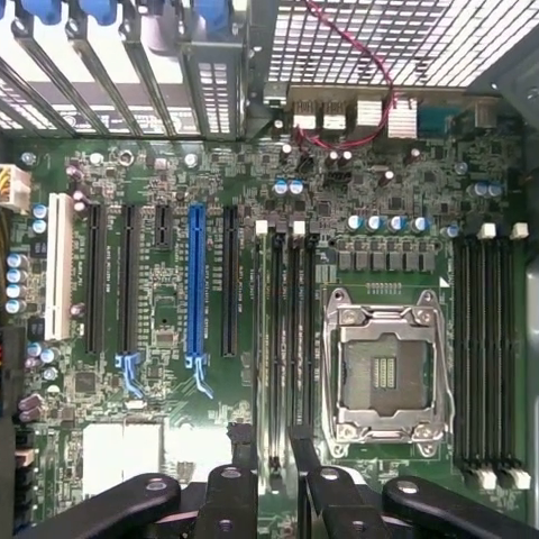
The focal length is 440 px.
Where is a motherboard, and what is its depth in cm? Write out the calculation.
Pixel: (274, 285)
Edges: (28, 341), (522, 328)
Size in the image = √((522 − 28)² + (341 − 328)²) = 494 px
Actual size ≈ 30.6 cm
Distance from the camera = focal length × actual size ÷ size in the image = 440 × 30.6 ÷ 494 = 27.3 cm
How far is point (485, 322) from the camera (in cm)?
27.5
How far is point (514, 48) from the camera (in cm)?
20.5
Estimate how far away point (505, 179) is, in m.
0.283
